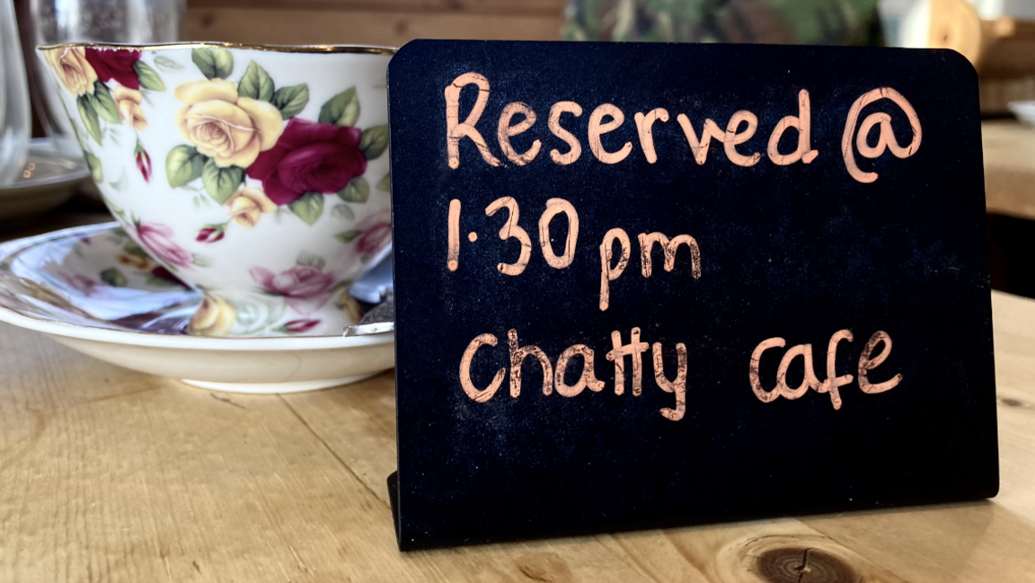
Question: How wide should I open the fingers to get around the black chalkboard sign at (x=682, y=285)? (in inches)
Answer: The breadth of the black chalkboard sign at (x=682, y=285) is about 4.7 inches.

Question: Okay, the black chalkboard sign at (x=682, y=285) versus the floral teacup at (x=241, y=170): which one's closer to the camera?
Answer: Looking at the black chalkboard sign at (x=682, y=285) and the floral teacup at (x=241, y=170), the camera sits closer to the black chalkboard sign.

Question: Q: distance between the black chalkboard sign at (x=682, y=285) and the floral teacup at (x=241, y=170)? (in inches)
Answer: The black chalkboard sign at (x=682, y=285) and the floral teacup at (x=241, y=170) sit about 4.5 inches from each other.

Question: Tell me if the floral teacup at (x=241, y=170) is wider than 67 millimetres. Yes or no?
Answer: Yes.

